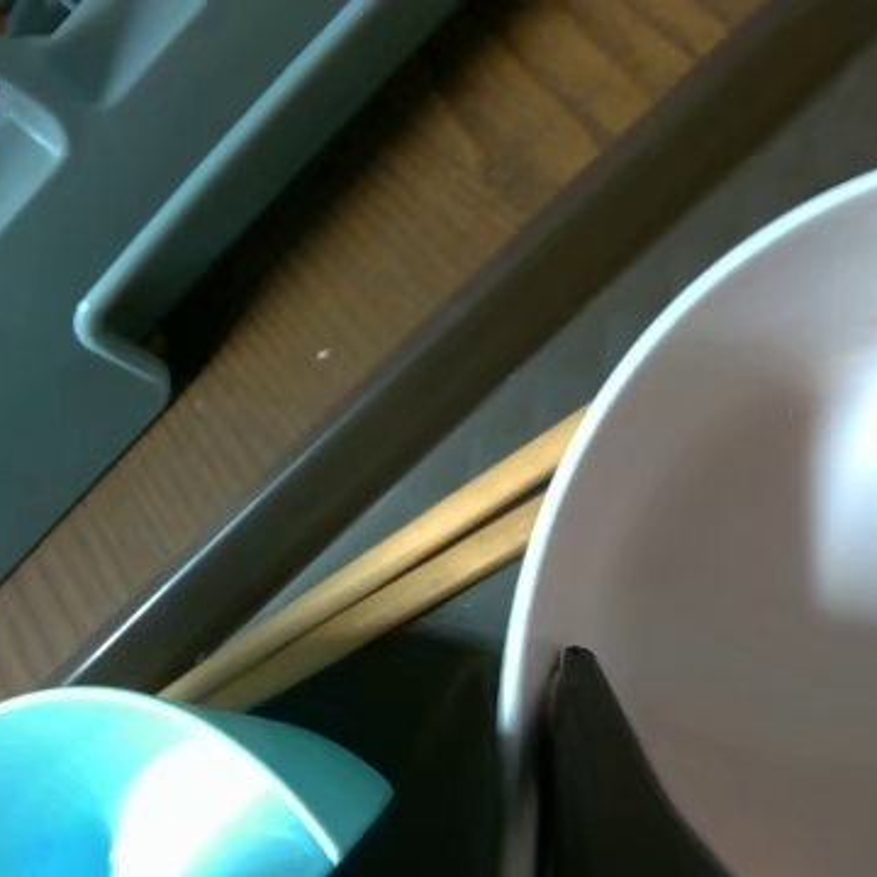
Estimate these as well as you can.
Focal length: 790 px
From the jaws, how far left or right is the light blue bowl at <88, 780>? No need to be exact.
Left by 8 centimeters.
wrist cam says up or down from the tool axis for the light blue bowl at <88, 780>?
Down.
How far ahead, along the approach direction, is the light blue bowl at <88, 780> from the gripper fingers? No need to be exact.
4 centimeters.
